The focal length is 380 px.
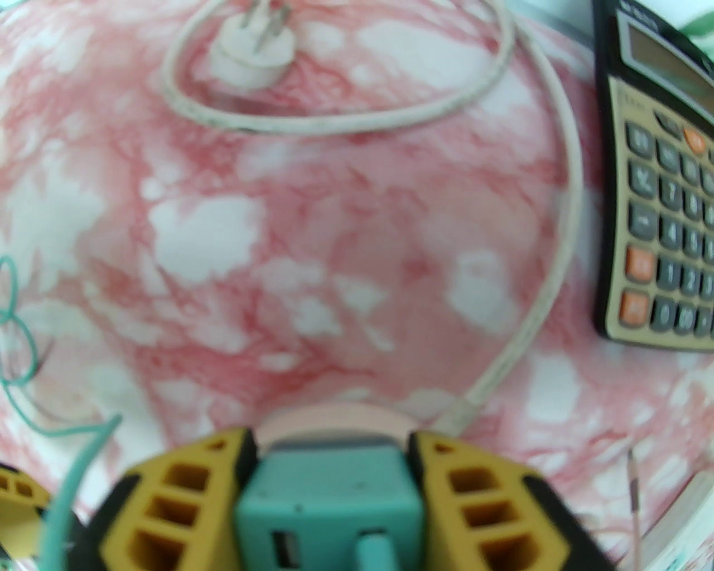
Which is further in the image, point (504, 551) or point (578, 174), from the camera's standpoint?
point (578, 174)

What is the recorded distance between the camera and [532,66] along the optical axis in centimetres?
14.3

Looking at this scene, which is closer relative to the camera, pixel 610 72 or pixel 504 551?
pixel 504 551

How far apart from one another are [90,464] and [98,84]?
0.209 meters

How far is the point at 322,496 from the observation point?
62mm

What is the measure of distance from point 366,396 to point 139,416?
101mm

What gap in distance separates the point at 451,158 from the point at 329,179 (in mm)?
50

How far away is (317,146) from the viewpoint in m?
0.145

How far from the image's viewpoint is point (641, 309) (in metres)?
0.114

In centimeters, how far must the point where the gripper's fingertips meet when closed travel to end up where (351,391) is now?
4.6

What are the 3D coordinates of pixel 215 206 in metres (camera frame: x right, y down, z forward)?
(-0.049, -0.026, 0.145)

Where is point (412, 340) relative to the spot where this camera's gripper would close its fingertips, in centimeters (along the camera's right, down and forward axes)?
(2.7, -2.3, 4.6)

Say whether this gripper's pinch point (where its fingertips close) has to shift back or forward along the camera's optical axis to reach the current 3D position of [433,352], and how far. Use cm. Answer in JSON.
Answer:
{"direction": "forward", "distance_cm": 4.5}

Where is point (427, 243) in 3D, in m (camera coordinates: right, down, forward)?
(0.035, -0.010, 0.139)

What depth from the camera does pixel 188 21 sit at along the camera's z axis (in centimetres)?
15.7

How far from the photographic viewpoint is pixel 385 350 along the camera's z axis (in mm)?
136

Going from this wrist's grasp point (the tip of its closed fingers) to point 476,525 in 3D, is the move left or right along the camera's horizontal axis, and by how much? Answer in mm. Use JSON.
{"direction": "right", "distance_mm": 26}

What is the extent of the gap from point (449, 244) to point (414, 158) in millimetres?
37

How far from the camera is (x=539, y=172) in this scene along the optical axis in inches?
5.44

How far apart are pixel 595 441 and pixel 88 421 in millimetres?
246

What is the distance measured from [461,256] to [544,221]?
42 mm

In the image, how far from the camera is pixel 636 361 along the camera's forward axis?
12.7 cm

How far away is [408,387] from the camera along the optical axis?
0.134 metres

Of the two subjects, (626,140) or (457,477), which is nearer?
(457,477)

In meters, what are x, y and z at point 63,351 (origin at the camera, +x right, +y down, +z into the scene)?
(-0.137, 0.040, 0.145)
